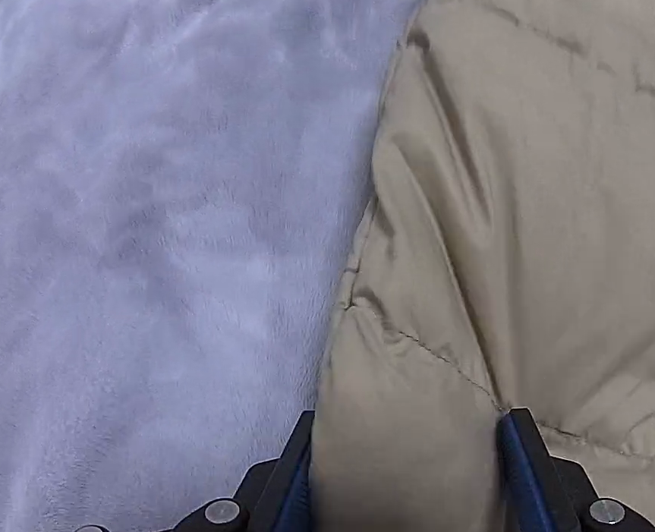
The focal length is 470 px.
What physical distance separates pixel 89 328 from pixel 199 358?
0.04 m

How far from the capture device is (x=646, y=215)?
0.378 ft

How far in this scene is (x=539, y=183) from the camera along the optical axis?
113mm

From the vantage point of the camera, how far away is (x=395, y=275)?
10.2cm

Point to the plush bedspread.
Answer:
(70, 164)

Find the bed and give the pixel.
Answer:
(108, 164)

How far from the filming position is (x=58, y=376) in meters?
0.13

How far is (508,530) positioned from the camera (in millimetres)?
89

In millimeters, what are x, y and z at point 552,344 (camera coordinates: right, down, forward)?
(56, 20, 108)

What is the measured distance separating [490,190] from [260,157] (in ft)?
0.28

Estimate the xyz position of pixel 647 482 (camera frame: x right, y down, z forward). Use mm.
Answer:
(91, 63, 102)

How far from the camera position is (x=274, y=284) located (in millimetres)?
143

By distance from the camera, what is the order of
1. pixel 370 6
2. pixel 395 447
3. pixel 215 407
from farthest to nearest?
1. pixel 370 6
2. pixel 215 407
3. pixel 395 447

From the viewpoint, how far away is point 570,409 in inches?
4.25

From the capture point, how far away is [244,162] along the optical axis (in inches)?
6.31

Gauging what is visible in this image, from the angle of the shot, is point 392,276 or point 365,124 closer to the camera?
point 392,276

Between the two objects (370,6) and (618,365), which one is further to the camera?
(370,6)

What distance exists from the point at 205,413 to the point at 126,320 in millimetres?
41

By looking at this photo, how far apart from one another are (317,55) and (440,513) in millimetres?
168
